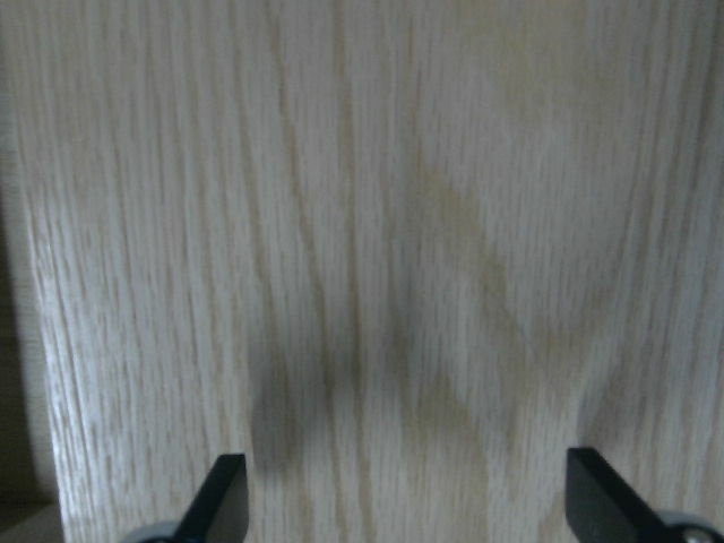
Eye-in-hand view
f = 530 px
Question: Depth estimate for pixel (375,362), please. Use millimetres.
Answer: 164 millimetres

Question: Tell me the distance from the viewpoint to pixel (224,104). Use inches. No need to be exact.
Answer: 6 inches

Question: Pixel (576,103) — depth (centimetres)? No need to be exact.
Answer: 15 centimetres

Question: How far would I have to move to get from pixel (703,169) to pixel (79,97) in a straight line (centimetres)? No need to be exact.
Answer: 18 centimetres

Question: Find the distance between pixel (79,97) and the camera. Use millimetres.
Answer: 150 millimetres

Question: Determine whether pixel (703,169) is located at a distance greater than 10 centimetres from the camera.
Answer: Yes

